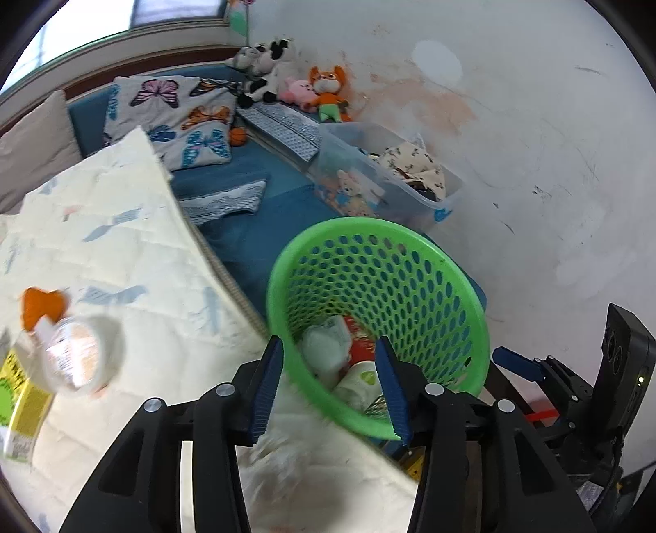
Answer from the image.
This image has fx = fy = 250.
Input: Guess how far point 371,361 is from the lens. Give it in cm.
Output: 38.2
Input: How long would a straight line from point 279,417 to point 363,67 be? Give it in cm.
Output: 108.6
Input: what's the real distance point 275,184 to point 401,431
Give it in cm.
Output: 88.3
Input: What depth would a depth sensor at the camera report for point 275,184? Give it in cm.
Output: 83.8
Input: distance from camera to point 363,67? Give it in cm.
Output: 71.2
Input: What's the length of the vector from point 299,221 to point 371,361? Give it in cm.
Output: 50.6
